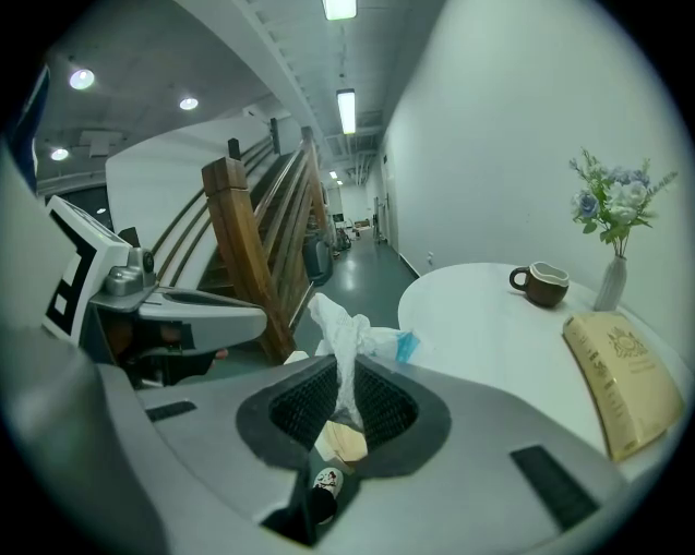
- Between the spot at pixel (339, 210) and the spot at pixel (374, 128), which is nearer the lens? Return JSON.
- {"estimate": "spot at pixel (374, 128)"}
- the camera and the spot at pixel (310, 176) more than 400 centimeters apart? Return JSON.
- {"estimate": false}
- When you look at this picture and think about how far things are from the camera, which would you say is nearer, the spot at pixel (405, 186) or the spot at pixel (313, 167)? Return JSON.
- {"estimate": "spot at pixel (405, 186)"}
